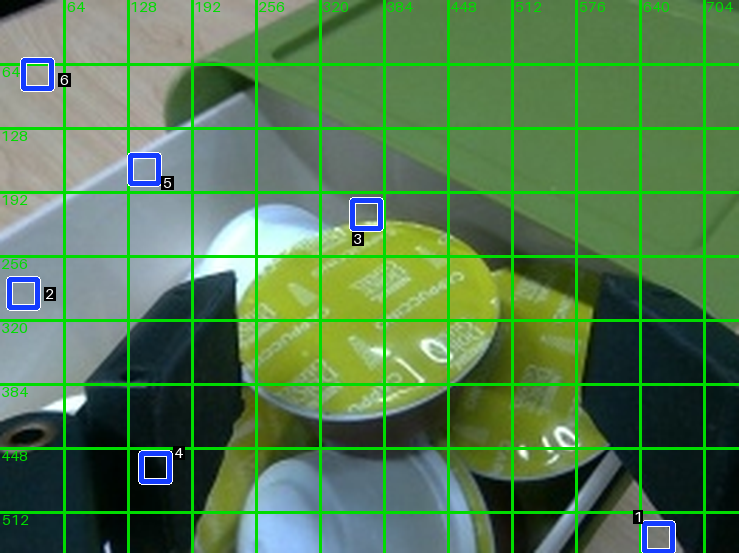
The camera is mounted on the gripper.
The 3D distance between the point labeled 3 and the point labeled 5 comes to 2.8 inches.
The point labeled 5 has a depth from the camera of 6.4 inches.
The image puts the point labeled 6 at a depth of 16.2 inches.
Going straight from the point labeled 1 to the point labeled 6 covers 17.5 inches.
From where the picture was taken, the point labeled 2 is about 6.0 inches away.
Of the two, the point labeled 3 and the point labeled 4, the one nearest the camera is the point labeled 4.
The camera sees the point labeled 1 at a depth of 7.9 inches.
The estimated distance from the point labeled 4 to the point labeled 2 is 4.3 inches.
